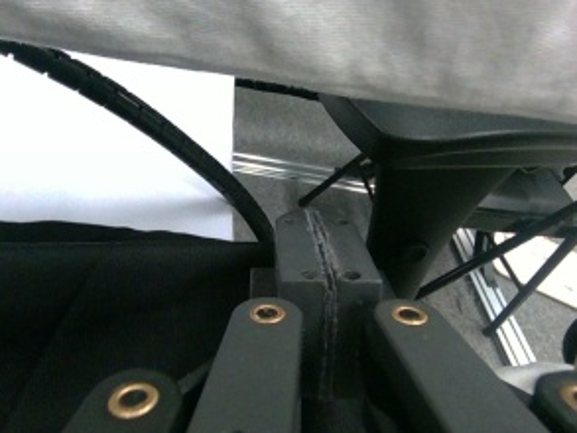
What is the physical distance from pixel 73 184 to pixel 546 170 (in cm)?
95.2

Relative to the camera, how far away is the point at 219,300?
180 mm

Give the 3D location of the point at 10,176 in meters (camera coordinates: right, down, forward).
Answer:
(-0.126, -0.018, 0.189)

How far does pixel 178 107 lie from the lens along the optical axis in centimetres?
26.2

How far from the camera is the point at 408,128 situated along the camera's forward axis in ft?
0.723

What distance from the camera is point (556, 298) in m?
1.254

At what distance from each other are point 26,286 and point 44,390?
42 millimetres

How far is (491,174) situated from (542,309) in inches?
43.06

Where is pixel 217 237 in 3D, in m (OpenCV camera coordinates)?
(-0.034, 0.010, 0.202)

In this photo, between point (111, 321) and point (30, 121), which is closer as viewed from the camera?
point (111, 321)

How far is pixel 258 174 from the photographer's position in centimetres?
126.9

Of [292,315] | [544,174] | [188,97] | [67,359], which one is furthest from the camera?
[544,174]

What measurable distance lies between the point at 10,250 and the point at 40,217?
23mm

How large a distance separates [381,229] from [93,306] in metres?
0.244

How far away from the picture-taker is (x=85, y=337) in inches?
6.14

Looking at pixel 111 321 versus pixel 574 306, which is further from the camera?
pixel 574 306

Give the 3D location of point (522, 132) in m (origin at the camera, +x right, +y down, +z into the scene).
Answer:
(0.133, -0.047, 0.246)

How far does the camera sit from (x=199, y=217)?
206 millimetres

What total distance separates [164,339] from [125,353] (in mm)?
15

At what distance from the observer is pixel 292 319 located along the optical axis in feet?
0.231

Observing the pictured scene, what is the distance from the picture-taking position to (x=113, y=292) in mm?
166

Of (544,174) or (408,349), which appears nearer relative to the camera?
(408,349)

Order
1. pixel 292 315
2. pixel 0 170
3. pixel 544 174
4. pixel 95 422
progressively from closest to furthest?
pixel 95 422 → pixel 292 315 → pixel 0 170 → pixel 544 174
